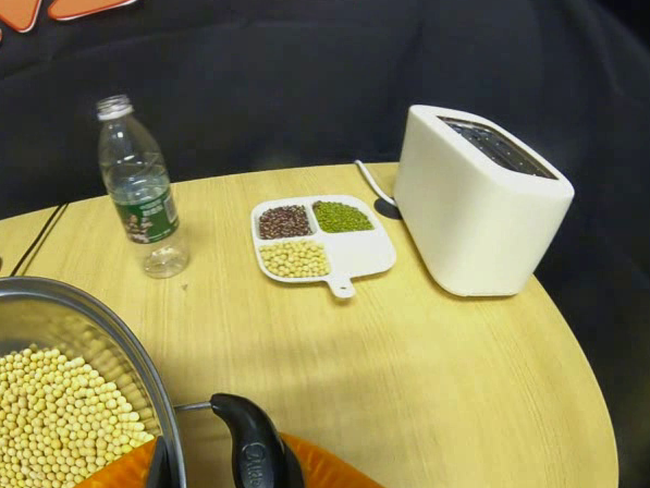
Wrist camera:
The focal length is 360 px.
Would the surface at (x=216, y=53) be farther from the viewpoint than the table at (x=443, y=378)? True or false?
True
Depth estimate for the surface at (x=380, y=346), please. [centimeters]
It's roughly 30.7 centimeters from the lens.
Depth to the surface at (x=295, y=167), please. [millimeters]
641 millimeters.
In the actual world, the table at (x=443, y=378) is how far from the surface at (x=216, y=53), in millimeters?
It comes to 570 millimeters.
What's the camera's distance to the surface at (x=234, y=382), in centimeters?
26.4 centimeters or so.
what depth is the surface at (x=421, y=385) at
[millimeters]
Roughly 276 millimeters from the viewpoint.
